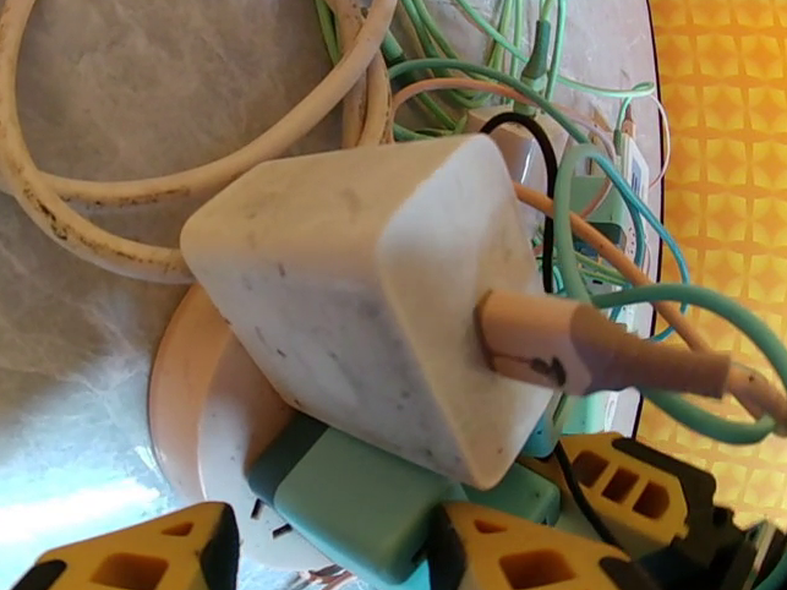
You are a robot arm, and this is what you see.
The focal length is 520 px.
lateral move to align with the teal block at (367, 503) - Right: 6 mm
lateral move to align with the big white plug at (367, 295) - Right: 3 mm
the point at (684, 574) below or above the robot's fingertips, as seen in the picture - Below
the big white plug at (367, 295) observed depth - 58 mm
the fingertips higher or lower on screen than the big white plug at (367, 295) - Lower
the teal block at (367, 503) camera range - 88 mm
